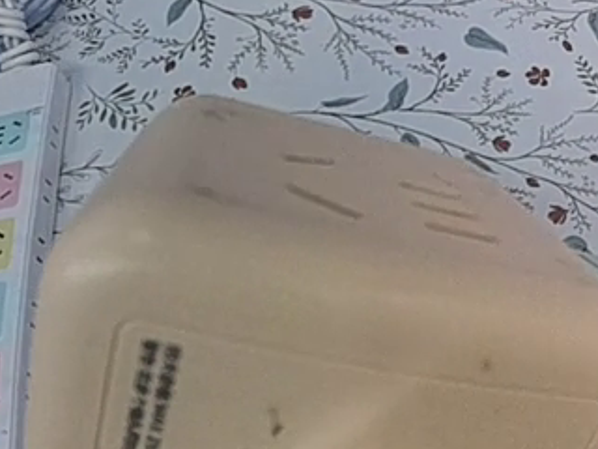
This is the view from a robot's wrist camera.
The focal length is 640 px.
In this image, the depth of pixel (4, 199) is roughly 36.2 centimetres.
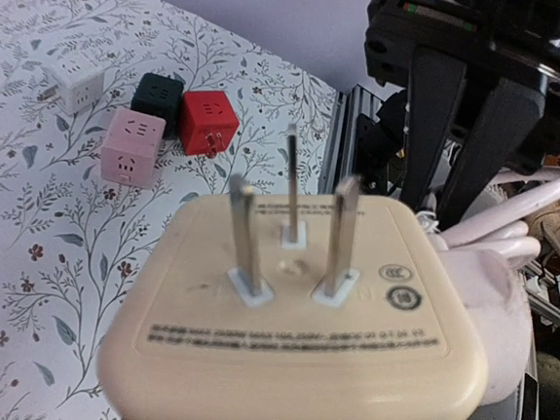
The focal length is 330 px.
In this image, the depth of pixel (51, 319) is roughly 24.8 centimetres.
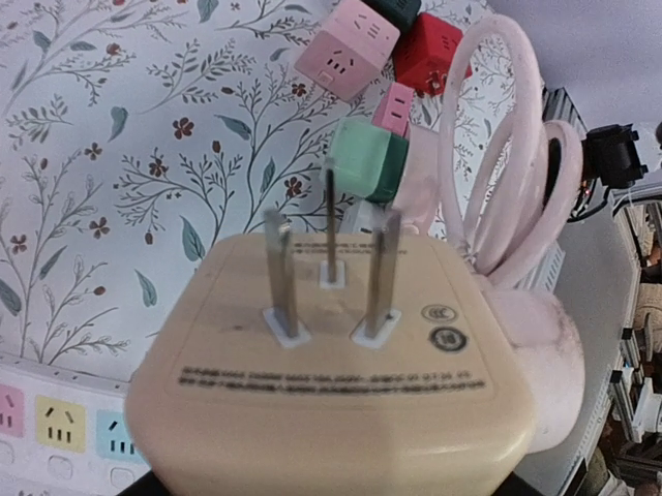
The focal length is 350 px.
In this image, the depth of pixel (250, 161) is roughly 25.7 centimetres.
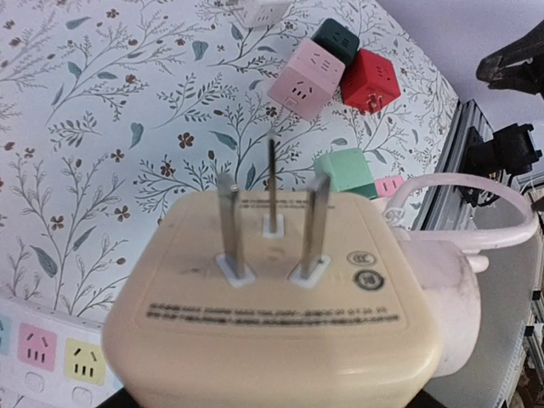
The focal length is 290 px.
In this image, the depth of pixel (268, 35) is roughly 34.8 centimetres.
